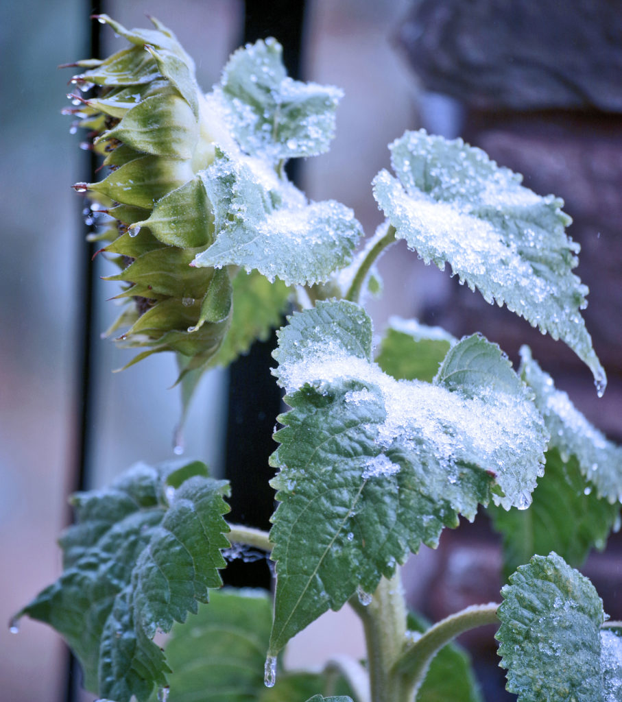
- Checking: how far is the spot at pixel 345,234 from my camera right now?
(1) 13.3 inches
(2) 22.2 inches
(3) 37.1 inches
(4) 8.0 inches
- (1)
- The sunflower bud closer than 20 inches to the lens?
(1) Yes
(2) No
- (1)
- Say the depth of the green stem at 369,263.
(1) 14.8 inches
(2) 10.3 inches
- (1)
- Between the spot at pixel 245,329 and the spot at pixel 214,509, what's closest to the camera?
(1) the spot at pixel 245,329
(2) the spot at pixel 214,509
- (2)
